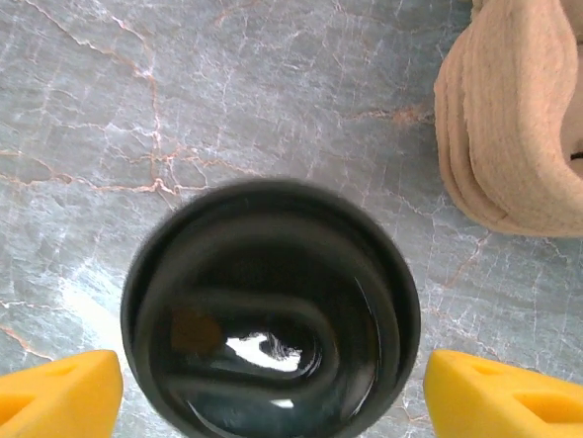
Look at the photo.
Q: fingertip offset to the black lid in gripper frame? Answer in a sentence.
I'd say 0.0 cm to the left, 0.4 cm up and 1.3 cm forward.

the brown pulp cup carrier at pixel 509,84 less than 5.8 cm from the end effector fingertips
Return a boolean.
False

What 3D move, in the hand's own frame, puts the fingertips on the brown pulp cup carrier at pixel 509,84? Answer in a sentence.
The hand-frame displacement from the fingertips to the brown pulp cup carrier at pixel 509,84 is 7.6 cm to the right, 5.9 cm up and 6.1 cm forward.

